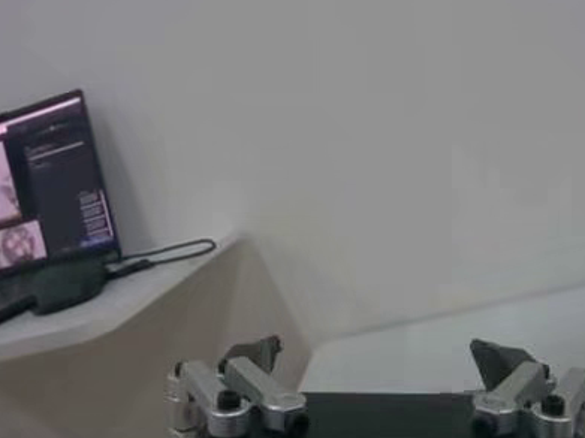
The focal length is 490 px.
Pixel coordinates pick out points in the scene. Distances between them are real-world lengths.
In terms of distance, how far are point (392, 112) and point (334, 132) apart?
87 millimetres

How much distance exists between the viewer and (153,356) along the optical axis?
0.859 m

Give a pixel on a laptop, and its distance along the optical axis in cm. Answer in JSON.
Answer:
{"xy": [5, 195], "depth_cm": 81.9}

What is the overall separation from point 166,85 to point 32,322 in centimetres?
38.8

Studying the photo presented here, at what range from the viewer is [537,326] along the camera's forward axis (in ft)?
1.890

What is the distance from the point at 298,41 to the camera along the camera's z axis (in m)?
0.689

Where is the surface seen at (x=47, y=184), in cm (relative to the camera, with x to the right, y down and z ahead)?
(-36.5, -5.1, 79.5)

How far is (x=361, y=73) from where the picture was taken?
0.673m

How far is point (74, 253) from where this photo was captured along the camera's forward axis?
789mm

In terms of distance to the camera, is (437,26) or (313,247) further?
(313,247)

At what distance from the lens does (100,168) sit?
30.43 inches

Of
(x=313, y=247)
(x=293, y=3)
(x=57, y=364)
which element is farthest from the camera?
(x=57, y=364)

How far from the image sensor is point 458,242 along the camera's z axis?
680 mm

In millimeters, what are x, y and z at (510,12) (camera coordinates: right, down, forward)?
(282, -267, 604)

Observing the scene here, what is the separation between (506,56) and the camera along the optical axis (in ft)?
2.021

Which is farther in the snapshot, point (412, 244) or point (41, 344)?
point (412, 244)

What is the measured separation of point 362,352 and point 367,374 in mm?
64

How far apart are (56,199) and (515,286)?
27.31 inches
